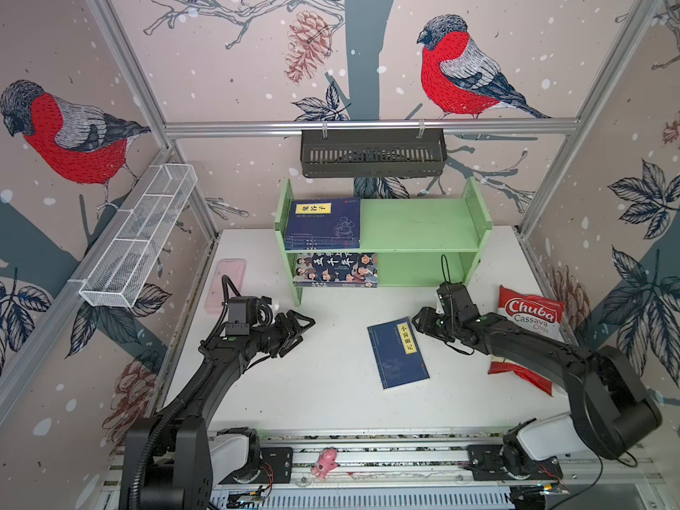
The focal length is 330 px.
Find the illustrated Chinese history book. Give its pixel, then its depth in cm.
(311, 269), 92.3 cm
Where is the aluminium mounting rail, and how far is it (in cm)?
(431, 461), 75.9 cm
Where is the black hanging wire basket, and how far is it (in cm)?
(336, 153), 107.7 cm
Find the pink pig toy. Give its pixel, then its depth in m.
(327, 462), 0.733 m
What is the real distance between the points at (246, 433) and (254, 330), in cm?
20.4
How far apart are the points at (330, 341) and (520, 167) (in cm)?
82.9
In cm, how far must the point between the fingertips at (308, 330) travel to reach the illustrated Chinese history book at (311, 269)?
17.1
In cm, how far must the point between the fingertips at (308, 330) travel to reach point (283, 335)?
10.5
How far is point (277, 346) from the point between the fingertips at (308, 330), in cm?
10.9
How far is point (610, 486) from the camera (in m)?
0.756
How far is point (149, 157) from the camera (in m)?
0.927
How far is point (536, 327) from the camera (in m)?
0.904
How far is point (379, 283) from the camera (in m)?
0.908
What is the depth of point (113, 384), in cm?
77.2
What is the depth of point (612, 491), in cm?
75.6
